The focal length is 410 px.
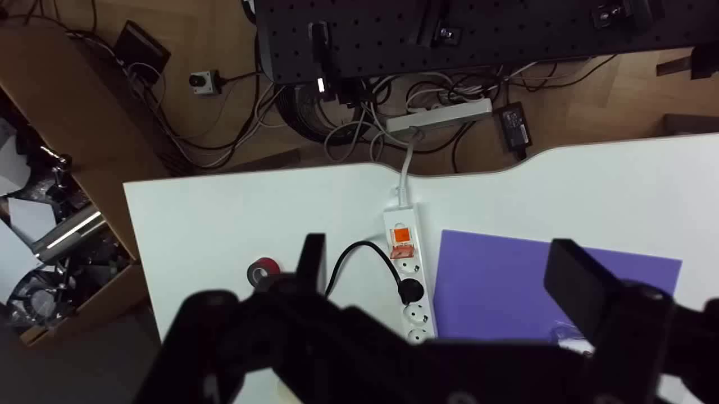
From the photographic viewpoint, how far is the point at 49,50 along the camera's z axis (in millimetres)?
1231

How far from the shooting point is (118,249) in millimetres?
1209

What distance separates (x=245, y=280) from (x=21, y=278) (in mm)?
952

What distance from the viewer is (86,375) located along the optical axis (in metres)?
1.25

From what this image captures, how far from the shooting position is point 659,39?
1.630 ft

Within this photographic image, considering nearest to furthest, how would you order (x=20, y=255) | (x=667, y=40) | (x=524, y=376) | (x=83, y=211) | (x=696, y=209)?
1. (x=524, y=376)
2. (x=667, y=40)
3. (x=696, y=209)
4. (x=83, y=211)
5. (x=20, y=255)

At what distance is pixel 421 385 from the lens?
0.07m

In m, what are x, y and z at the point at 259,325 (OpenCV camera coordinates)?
(-0.028, 0.033, 0.111)

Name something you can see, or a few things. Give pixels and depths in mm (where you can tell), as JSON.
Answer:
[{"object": "black plug", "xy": [412, 291], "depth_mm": 627}, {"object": "white cord", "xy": [405, 169]}, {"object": "clear reddish cover", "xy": [401, 251]}]

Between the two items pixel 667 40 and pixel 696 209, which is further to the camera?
pixel 696 209

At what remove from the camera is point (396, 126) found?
1.28 m

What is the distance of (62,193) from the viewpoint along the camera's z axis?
3.866 ft

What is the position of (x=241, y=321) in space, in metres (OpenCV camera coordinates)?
(-0.032, 0.031, 0.108)

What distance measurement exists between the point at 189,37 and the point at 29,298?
94.7 centimetres

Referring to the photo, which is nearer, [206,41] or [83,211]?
[83,211]

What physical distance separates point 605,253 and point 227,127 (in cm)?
123.3

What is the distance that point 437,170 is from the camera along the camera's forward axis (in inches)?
53.44

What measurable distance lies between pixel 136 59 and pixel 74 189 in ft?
1.75
